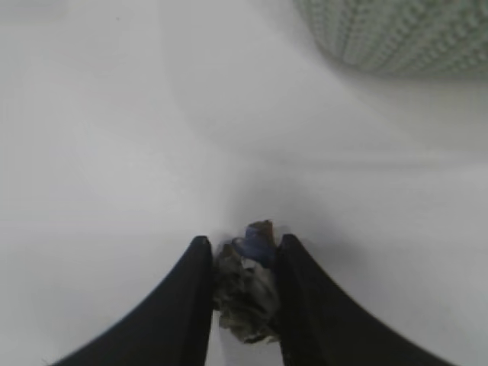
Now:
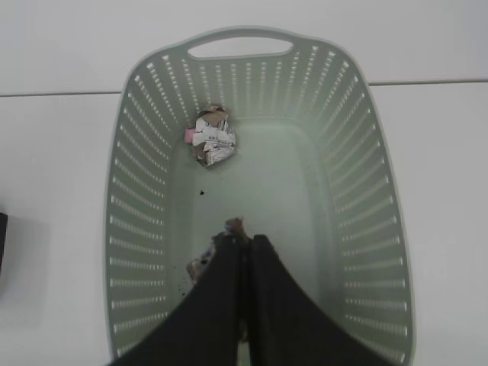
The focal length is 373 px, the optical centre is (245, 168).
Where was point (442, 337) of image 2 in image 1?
out of view
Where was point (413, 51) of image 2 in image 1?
out of view
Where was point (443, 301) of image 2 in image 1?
out of view
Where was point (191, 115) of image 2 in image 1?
out of view
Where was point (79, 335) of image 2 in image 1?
[132, 30]
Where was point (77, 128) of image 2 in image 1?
out of view
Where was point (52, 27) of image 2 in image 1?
out of view
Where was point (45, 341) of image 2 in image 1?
[72, 39]
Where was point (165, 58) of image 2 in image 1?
out of view
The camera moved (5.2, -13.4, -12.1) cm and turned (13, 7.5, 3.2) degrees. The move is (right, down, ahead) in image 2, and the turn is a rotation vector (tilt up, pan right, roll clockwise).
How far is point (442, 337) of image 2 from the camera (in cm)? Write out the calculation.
Match in image 1: out of view, so can't triangulate
Depth by eye ≈ 26.2 cm
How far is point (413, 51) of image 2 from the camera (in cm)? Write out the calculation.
Match in image 1: out of view, so can't triangulate
Depth by eye ≈ 34.2 cm
